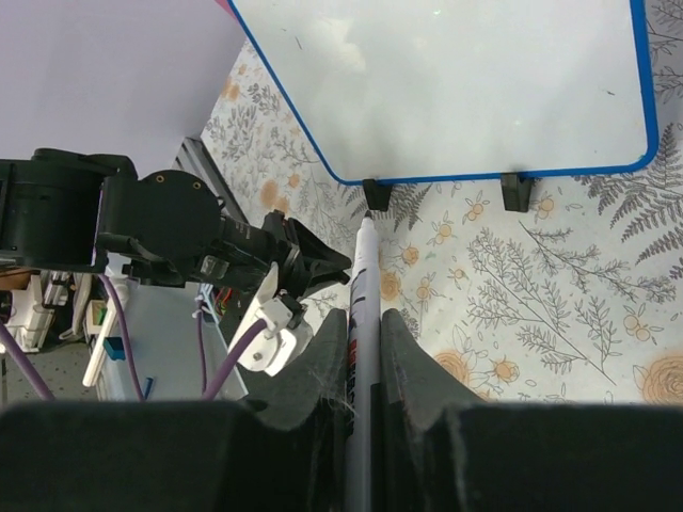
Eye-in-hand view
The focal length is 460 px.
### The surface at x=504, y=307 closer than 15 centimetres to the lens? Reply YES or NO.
NO

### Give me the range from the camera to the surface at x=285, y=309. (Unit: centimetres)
about 32.2 centimetres

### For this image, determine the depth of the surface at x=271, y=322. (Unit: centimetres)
about 31.3 centimetres

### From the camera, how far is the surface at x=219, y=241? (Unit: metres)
about 0.361 metres

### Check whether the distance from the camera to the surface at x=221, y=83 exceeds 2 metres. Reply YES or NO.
NO

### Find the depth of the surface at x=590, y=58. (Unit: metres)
about 0.257 metres

